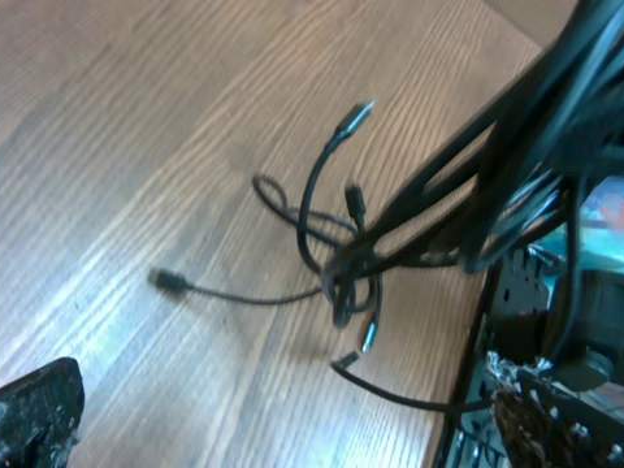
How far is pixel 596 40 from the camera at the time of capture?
0.349ft

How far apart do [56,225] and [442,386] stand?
39.2cm

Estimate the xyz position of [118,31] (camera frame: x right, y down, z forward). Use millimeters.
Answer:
(-200, -209, 427)

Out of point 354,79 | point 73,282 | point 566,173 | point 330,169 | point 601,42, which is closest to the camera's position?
point 601,42

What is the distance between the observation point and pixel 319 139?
47.9 centimetres

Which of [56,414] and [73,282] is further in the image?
[73,282]

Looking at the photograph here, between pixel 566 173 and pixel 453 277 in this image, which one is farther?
pixel 453 277

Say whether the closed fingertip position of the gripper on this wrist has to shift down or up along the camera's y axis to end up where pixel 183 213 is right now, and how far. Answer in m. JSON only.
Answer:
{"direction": "up", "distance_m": 0.053}

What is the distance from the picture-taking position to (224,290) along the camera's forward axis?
0.379m

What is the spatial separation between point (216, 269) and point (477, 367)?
27.5cm

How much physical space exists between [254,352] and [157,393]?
85 millimetres

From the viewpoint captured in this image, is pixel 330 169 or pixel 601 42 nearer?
pixel 601 42

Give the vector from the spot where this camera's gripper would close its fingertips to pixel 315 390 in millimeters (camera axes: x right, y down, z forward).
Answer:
(7, 107, 286)

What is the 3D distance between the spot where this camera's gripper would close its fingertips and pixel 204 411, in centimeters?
28.2

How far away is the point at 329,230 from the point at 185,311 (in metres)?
0.167

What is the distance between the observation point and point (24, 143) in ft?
1.160

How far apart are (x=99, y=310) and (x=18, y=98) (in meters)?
0.207

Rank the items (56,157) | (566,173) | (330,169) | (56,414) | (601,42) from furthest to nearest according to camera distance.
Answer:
(330,169), (56,157), (566,173), (601,42), (56,414)

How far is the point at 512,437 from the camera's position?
0.091 meters

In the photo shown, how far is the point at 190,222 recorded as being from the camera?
1.273 feet

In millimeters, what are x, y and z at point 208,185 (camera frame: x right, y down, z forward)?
(-101, -47, 408)

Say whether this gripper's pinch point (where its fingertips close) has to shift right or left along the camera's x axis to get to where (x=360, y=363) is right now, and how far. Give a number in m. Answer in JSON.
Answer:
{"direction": "right", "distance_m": 0.051}

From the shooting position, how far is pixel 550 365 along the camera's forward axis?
1.076ft

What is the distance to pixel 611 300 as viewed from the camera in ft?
1.079

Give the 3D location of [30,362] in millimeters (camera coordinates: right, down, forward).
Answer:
(-210, 96, 305)

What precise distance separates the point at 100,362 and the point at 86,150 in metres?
0.187

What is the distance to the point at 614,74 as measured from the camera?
116 mm
